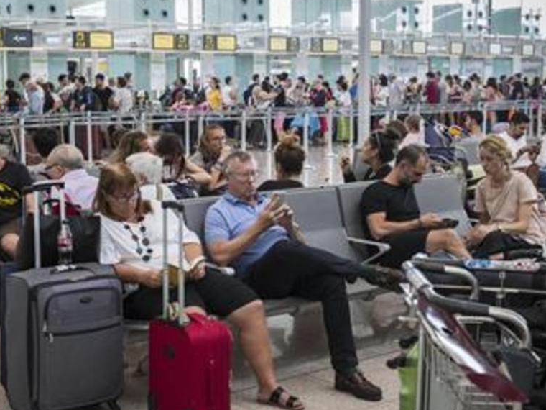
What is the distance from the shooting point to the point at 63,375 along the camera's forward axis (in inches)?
171

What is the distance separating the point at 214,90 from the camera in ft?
73.7

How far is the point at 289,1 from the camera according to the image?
127 ft

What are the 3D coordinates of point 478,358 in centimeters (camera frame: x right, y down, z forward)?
(54, 40, 254)

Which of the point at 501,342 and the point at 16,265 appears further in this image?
the point at 16,265

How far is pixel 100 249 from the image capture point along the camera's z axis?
4818 millimetres

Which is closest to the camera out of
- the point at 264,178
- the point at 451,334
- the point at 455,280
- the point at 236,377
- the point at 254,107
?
the point at 451,334

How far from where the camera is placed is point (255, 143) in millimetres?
22405

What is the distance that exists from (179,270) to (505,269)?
4.73 ft

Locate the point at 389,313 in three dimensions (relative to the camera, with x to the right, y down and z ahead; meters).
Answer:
(0.81, 0.75, 6.71)

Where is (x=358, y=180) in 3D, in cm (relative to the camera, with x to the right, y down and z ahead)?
(73, -20, 817)

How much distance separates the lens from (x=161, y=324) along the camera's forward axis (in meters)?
4.32

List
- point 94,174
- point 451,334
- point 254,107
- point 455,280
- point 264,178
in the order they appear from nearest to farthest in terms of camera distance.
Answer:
point 451,334
point 455,280
point 94,174
point 264,178
point 254,107

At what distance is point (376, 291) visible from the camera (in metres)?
5.83

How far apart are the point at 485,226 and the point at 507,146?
0.55 meters

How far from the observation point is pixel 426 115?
19.1 meters

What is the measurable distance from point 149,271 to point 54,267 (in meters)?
0.46

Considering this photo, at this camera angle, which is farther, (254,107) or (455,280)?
(254,107)

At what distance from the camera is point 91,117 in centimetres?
1434

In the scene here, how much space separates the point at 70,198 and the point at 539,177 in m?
4.97

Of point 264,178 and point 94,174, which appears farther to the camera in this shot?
point 264,178

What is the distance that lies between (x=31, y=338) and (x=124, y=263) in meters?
0.71

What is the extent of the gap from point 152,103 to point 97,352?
18609 millimetres
